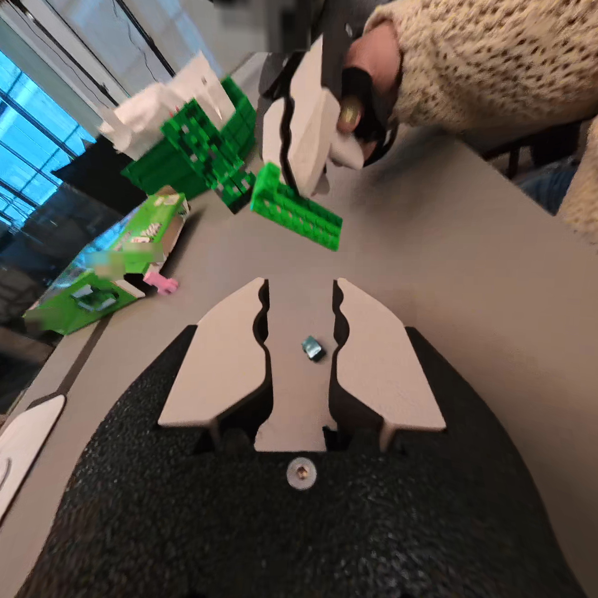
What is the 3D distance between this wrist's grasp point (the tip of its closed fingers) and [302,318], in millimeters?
69

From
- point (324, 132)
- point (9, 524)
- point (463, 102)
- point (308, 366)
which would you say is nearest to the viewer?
point (324, 132)

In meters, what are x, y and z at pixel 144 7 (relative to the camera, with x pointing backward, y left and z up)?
(-2.805, 1.726, 3.255)

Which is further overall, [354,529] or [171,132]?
[171,132]

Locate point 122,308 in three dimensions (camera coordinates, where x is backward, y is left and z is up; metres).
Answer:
(-0.447, 0.315, -0.017)

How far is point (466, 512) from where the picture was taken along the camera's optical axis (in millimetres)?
45

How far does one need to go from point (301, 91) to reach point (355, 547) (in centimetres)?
19.7

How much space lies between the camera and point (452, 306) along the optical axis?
15.0cm

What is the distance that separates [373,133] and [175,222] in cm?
40.7

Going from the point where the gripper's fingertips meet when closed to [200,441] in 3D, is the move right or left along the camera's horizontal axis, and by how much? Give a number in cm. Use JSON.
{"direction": "left", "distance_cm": 2.4}

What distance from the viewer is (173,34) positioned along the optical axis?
9.716ft

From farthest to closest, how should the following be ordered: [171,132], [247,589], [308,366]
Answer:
[171,132], [308,366], [247,589]

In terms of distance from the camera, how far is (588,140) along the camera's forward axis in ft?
0.629

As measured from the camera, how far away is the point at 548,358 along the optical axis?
0.375 feet

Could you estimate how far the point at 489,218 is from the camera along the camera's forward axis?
0.558 ft

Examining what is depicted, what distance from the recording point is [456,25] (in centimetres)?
16.9

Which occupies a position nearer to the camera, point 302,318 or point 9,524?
point 302,318

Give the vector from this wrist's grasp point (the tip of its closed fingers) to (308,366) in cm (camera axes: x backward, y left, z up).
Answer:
(-3.4, -0.6, -5.7)

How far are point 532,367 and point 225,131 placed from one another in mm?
613

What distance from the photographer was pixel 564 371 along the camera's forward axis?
0.109m

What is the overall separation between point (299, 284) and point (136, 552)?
0.203m

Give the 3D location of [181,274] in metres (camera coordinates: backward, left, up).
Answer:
(-0.396, 0.185, 0.039)

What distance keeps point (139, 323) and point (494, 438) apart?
1.390 feet

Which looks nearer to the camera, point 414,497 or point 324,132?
point 414,497

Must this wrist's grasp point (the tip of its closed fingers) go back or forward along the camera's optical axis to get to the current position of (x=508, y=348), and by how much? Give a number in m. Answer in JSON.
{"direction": "back", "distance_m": 0.020}

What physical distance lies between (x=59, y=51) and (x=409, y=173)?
4751mm

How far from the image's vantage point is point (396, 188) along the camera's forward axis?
0.789ft
